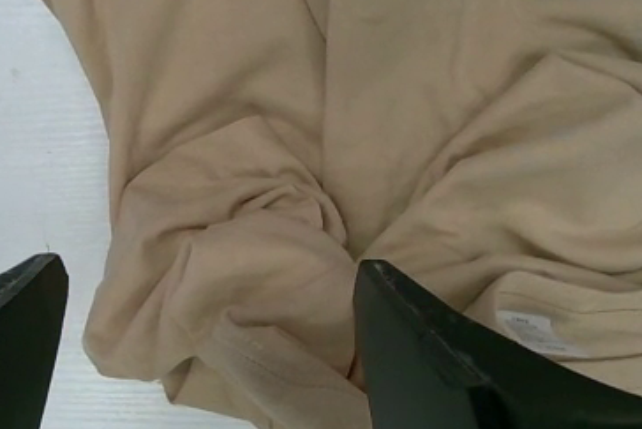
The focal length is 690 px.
From the end effector fingertips to the white label it is 20 centimeters.
